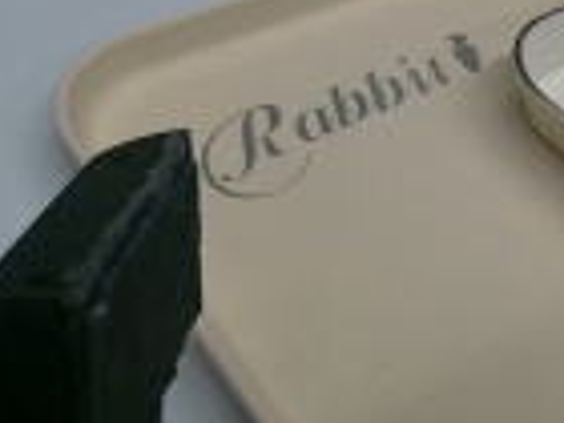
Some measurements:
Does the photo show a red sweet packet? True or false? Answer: False
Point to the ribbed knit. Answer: Not in this picture
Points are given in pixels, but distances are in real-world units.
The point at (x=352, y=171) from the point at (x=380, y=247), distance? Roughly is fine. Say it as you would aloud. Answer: One inch
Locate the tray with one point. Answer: (x=380, y=320)
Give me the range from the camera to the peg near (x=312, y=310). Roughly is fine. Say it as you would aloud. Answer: Can't see any peg
